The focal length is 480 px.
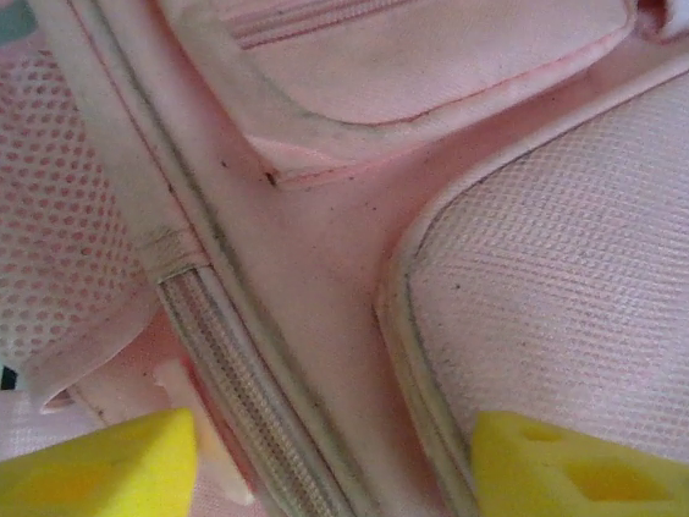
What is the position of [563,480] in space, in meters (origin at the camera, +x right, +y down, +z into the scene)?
(0.030, 0.031, 0.067)

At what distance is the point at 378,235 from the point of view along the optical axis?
108 mm

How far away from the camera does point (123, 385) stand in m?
0.106

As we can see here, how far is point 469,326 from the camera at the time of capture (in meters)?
0.100

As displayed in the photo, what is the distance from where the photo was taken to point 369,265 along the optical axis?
0.107m

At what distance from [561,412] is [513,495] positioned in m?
0.028

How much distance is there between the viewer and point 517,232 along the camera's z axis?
0.343ft

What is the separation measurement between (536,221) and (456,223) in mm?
18

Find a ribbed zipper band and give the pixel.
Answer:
[242, 402]

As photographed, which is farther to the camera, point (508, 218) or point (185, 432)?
point (508, 218)

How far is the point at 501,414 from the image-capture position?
88mm

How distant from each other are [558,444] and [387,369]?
0.121 ft

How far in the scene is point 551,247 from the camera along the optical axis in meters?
0.105

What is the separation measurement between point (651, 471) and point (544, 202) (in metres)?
0.057

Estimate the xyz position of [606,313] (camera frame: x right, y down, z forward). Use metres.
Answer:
(0.057, 0.012, 0.106)

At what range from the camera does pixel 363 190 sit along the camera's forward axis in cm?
10.9

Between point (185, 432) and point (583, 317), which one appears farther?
point (583, 317)
